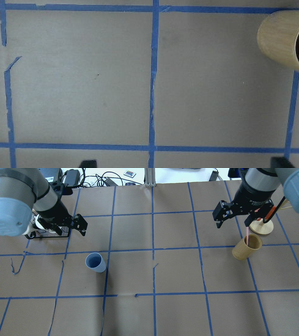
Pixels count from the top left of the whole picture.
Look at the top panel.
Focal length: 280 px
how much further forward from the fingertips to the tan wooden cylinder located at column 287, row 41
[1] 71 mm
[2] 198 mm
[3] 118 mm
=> 2
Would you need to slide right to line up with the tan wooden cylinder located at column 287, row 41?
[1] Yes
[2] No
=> 1
